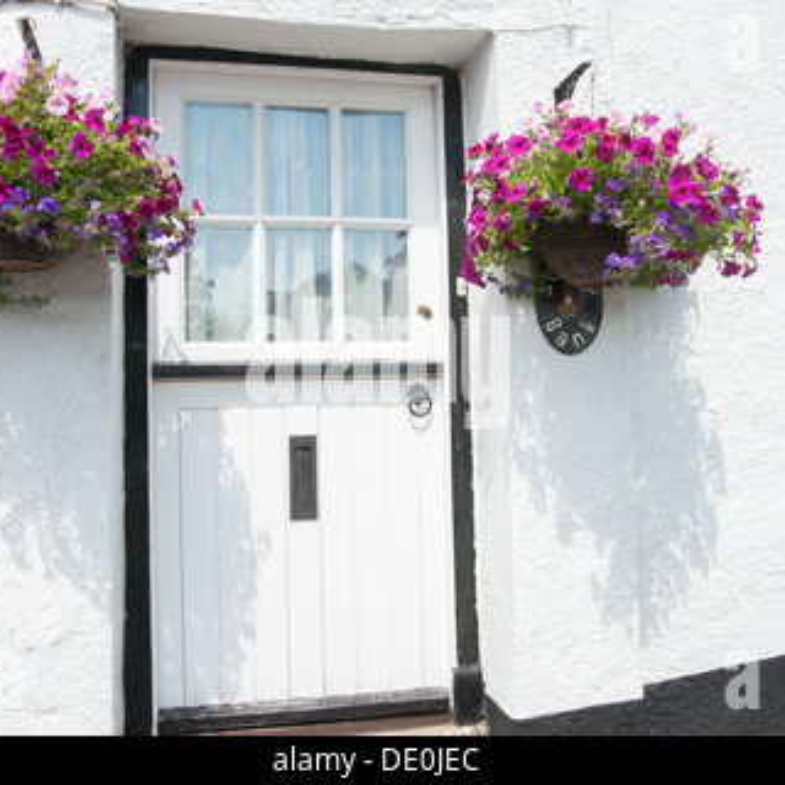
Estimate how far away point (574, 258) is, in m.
2.381
